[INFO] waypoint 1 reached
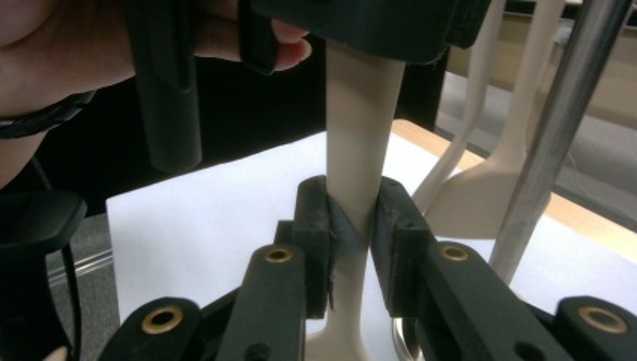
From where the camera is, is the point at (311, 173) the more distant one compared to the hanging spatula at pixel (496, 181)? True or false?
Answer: true
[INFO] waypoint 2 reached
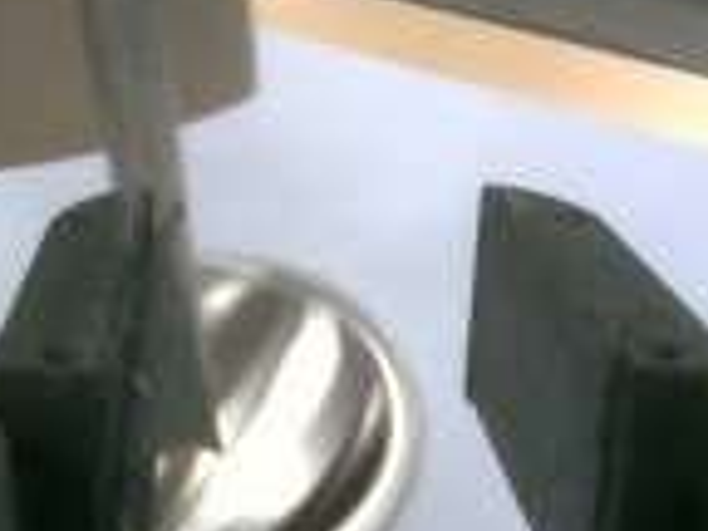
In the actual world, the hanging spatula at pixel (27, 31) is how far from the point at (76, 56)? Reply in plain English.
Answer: Around 1.6 cm, point to point.
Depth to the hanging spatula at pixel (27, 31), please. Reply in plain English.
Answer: That's 26.5 cm.
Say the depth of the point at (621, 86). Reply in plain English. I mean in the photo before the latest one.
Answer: It's about 124.6 cm away.
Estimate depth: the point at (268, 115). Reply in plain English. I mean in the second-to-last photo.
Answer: The depth is 103.2 cm.
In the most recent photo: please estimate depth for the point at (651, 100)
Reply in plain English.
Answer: Maybe 50.8 cm.
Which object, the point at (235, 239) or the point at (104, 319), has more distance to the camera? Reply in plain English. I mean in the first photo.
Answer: That's the point at (104, 319).
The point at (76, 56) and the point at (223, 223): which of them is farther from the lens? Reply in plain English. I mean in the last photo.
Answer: It's the point at (223, 223).
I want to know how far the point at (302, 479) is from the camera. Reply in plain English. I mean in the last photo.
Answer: It's about 32.1 cm away.
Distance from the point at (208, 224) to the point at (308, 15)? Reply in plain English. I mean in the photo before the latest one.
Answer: About 41.7 cm, straight-line.
